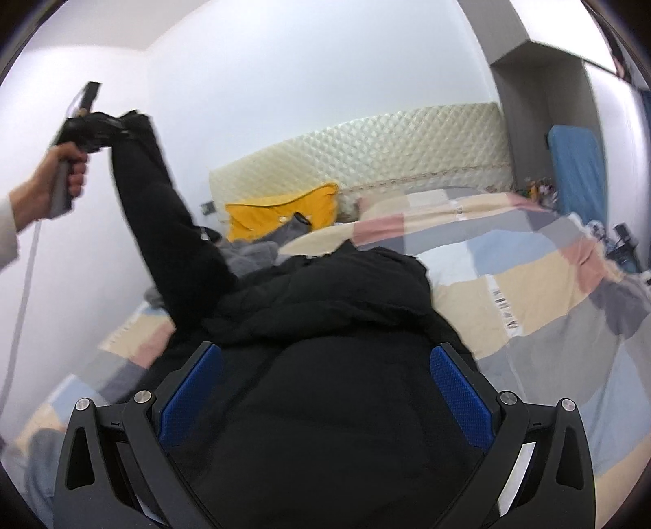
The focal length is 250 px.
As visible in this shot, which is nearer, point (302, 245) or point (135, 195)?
point (135, 195)

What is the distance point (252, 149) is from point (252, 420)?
1.46 meters

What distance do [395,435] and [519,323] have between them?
0.28m

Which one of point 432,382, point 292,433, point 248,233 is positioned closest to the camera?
point 292,433

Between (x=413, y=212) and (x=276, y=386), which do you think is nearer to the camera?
(x=276, y=386)

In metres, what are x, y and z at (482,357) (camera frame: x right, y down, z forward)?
(0.222, 0.119, 0.283)

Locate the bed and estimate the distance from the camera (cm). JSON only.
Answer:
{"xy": [529, 293], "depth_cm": 36.0}

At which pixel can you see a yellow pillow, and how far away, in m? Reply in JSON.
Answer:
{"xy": [281, 212], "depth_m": 1.209}

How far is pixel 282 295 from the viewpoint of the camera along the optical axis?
0.45 metres

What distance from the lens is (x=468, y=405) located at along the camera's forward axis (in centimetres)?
7.0

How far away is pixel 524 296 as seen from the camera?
359mm

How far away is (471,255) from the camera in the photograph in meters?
0.54

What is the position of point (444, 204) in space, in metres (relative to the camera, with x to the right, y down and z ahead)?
(0.457, -0.255, 0.844)

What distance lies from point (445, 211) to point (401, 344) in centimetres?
64.5

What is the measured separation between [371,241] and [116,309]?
1429 mm

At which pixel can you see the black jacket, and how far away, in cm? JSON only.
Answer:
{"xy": [325, 309], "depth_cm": 37.5}

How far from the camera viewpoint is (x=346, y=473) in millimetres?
157

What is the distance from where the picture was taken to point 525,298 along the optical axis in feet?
1.16

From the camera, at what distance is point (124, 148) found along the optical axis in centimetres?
30.0

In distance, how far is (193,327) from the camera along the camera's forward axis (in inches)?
18.51
